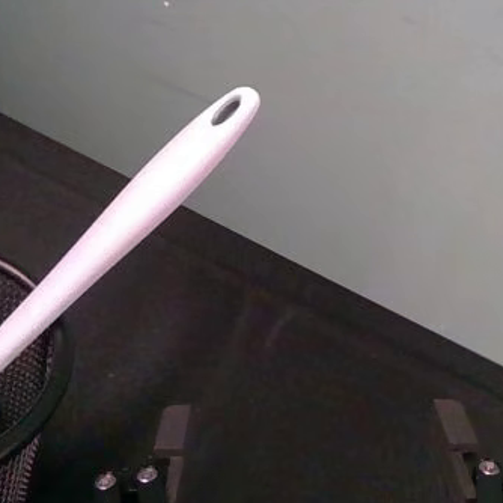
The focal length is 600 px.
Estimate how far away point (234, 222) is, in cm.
79.1
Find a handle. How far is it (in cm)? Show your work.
Pixel: (184, 163)
Endpoints: (78, 241), (107, 270)
Span in the image = sqrt((107 - 78)**2 + (270 - 241)**2) = 41 px
Physical span ~ 1.2 cm
Depth = focal length * physical span / span in the image = 600 * 1.2 / 41 = 17.6 cm
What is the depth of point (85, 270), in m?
0.170
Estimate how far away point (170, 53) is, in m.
0.715
